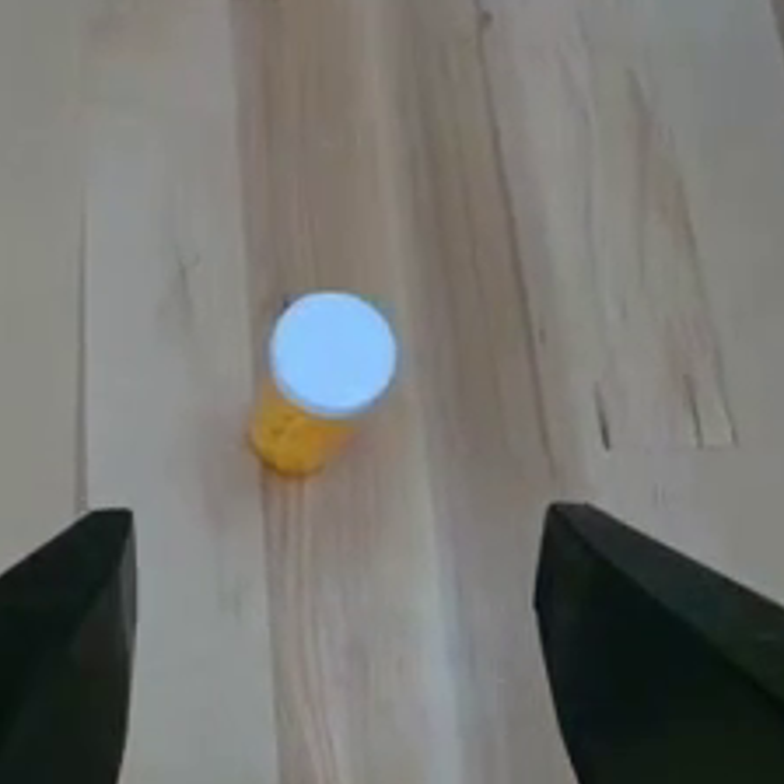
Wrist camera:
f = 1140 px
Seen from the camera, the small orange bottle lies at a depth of 238 mm.
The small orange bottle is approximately 24 mm in width.
